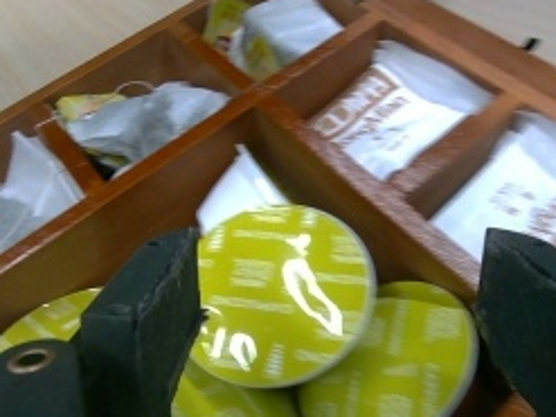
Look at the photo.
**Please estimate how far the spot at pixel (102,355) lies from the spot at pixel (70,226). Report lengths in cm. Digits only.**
9.8

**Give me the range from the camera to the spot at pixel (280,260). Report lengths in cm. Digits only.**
13.3

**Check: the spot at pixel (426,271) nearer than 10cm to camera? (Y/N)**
N

